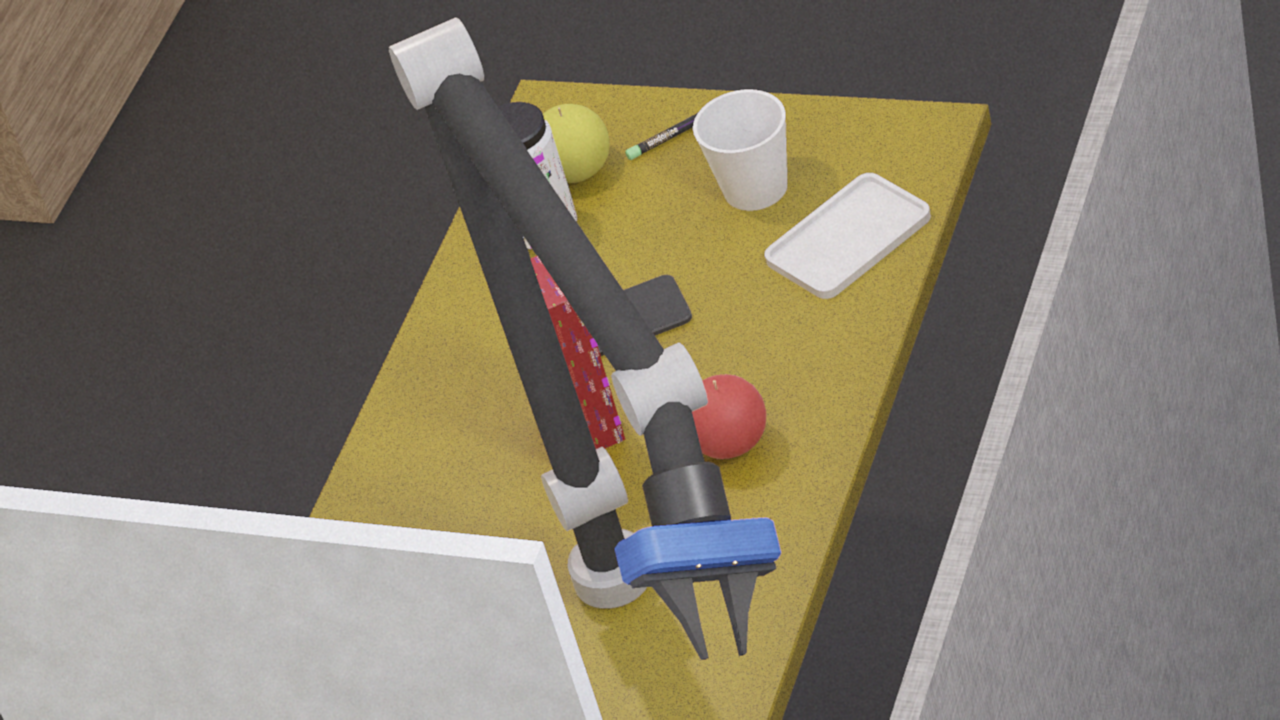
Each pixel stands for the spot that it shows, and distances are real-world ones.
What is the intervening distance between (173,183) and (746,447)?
1.87 metres

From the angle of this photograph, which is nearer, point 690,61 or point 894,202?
point 894,202

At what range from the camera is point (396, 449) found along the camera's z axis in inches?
130.43

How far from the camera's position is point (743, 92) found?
11.275ft

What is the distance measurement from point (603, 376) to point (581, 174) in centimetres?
35.9

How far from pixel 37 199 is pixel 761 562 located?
2315mm

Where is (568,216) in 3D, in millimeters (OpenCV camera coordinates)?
(-56, -113, 2760)

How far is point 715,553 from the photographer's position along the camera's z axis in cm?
269.9

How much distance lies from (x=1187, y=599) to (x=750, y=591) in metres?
0.71

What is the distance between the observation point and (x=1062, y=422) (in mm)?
2784

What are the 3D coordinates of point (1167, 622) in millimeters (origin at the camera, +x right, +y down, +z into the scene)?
(482, 240, 3216)

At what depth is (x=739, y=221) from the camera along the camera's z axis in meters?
3.44

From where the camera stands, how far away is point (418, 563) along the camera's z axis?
2.48 meters

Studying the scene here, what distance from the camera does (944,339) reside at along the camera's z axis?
4.34 m

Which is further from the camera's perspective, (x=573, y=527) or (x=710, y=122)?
(x=710, y=122)

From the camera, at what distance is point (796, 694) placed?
3.99 metres

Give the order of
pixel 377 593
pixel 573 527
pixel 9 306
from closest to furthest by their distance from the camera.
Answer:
pixel 377 593, pixel 573 527, pixel 9 306
